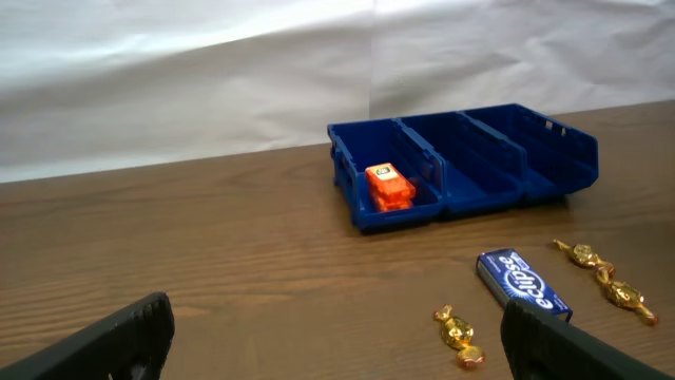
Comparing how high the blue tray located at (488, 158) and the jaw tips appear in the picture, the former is higher.
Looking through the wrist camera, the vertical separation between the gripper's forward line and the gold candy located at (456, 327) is 14.6 cm down.
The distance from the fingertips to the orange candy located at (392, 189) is 31.1 cm.
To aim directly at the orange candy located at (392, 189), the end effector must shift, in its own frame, down.
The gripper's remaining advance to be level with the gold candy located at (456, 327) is 13.1 cm.
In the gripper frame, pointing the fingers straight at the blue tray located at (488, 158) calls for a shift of 18.2 cm right and 8.6 cm down.
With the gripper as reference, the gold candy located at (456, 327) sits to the right.
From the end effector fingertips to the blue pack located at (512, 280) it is 25.9 cm.
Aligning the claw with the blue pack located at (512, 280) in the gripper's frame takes 14.8 cm right and 12.8 cm down.
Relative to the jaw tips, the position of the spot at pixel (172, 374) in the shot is lower.
